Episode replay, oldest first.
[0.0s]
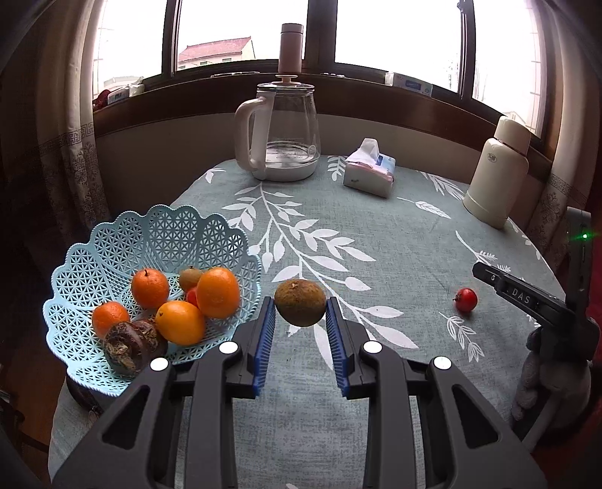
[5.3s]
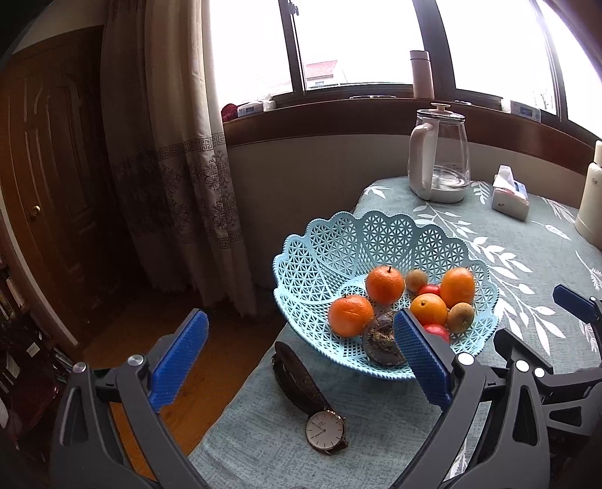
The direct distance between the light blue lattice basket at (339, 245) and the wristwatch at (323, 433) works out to twenty-one centimetres.
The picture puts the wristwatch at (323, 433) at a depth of twelve centimetres.
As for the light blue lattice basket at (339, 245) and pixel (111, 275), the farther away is pixel (111, 275).
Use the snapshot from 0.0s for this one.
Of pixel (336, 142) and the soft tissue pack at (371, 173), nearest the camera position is the soft tissue pack at (371, 173).
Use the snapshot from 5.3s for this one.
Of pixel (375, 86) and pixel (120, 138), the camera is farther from pixel (120, 138).
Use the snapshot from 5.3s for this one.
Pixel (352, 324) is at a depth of eighteen centimetres.
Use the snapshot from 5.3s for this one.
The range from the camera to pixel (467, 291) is seventeen centimetres.
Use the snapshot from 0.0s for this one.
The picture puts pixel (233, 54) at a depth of fifty-seven centimetres.
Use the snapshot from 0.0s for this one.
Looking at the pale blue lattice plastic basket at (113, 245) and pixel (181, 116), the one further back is pixel (181, 116).
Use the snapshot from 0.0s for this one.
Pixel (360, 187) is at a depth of forty-two centimetres.
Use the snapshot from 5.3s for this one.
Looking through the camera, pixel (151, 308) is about one hundred twenty-eight centimetres away.
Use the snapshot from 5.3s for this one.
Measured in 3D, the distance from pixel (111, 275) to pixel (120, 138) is eighty-six centimetres.
